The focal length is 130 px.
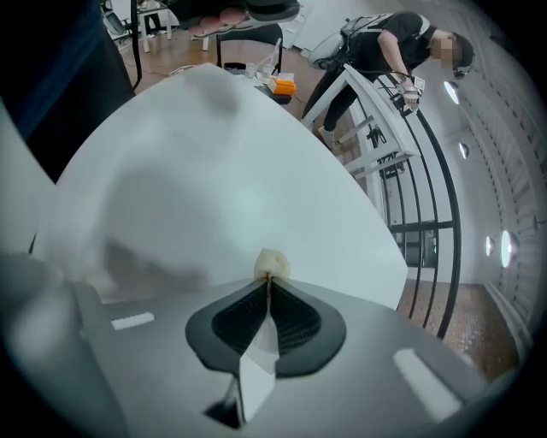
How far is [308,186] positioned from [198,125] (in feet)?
0.43

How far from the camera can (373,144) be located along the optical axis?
1.45 metres

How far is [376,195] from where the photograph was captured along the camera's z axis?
55.09 inches

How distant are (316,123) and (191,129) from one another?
1728mm

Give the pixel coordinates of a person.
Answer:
(384, 43)

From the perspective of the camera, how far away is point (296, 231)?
122mm

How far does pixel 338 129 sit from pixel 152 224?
2.05 m

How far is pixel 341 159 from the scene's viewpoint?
141.5cm

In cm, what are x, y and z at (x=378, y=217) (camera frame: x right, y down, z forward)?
(17.6, 0.7, 17.9)

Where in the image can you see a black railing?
(453,197)

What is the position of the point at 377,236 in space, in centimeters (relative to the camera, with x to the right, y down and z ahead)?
(16.8, 3.7, 17.1)

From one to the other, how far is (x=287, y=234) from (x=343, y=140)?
1766mm

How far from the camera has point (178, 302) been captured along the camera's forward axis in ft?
0.25

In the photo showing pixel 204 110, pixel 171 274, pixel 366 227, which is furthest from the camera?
pixel 366 227

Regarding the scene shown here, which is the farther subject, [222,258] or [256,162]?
[256,162]

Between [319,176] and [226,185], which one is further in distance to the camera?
[319,176]

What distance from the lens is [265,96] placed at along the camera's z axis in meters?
0.14

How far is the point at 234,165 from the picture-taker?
111 millimetres

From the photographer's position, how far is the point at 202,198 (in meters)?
0.10
